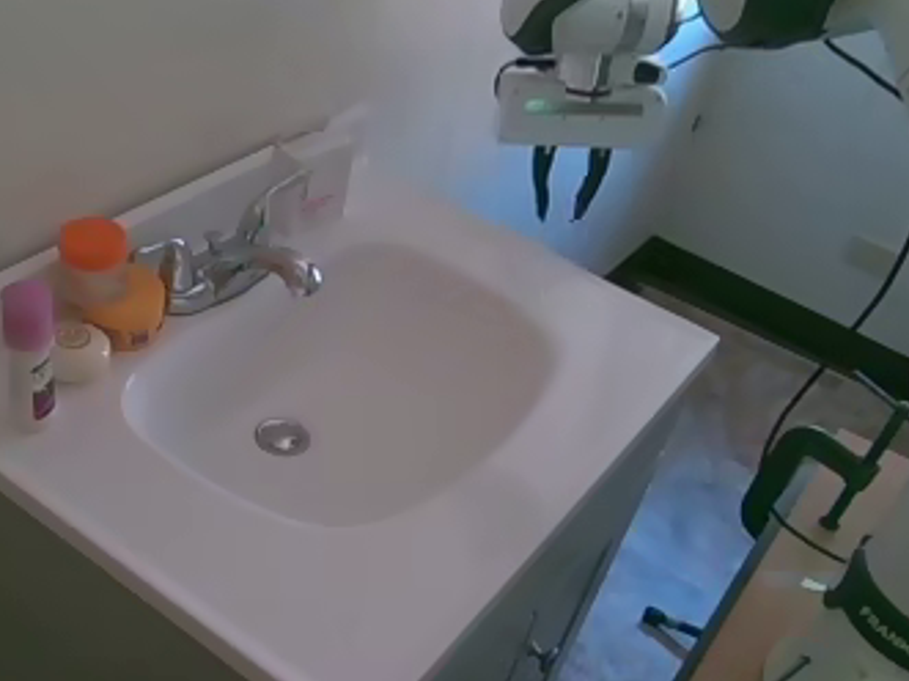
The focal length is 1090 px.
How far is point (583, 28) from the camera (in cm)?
106.5
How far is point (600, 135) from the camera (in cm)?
125.6
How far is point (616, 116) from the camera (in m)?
1.244
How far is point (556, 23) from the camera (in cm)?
104.4
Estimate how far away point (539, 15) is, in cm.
104.3
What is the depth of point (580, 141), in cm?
126.0
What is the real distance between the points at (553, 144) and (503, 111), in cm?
7.4
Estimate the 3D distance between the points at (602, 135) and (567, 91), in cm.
7.3
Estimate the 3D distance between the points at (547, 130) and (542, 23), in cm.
21.4
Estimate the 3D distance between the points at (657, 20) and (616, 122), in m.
0.184
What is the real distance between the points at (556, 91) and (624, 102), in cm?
8.3
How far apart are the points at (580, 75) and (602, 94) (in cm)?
4.4
